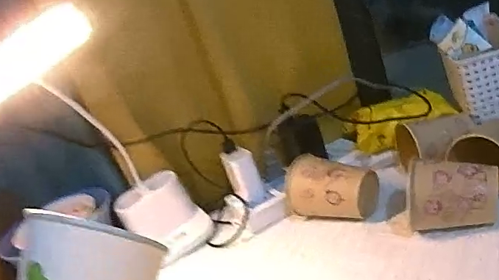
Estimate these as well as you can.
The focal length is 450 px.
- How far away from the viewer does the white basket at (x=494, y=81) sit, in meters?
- It's 0.489 m away.
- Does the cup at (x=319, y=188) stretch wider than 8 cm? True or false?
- False.
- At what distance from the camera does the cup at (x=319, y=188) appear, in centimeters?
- It's about 48.1 cm away.
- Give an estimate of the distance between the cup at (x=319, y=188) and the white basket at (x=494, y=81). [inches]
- It's about 9.9 in.
